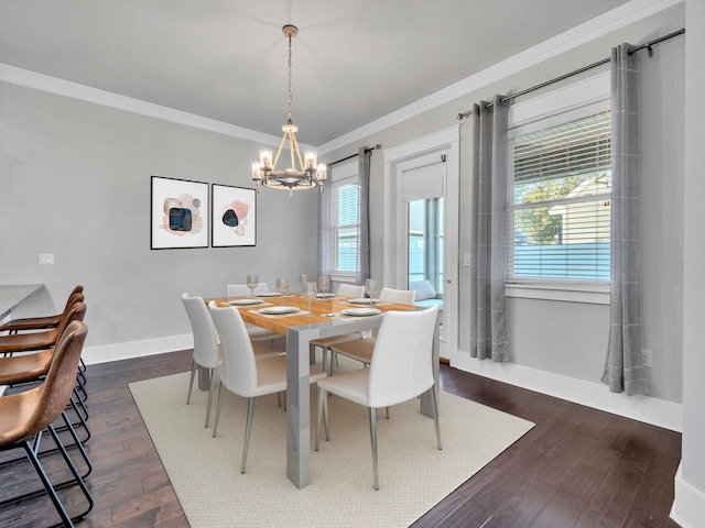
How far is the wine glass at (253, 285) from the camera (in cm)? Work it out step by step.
Edges: (252, 274), (253, 296)
True size ≈ 18.7 cm
Apparent size = √((253 − 252)² + (296 − 274)²) = 22 px
Focal length ≈ 360 px
Distance = focal length × true size ÷ apparent size = 360 × 18.7 ÷ 22 = 306.0 cm
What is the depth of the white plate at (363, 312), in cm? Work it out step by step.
Edges: (340, 312), (381, 312)
True size ≈ 25.6 cm
Apparent size = 381 − 340 = 41 px
Distance = focal length × true size ÷ apparent size = 360 × 25.6 ÷ 41 = 224.8 cm
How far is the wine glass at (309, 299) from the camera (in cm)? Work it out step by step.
Edges: (311, 281), (309, 314)
True size ≈ 21.1 cm
Apparent size = √((311 − 309)² + (314 − 281)²) = 33 px
Distance = focal length × true size ÷ apparent size = 360 × 21.1 ÷ 33 = 230.2 cm
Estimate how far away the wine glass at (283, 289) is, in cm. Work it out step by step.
Edges: (282, 277), (282, 305)
True size ≈ 20.9 cm
Apparent size = 305 − 277 = 28 px
Distance = focal length × true size ÷ apparent size = 360 × 20.9 ÷ 28 = 268.7 cm
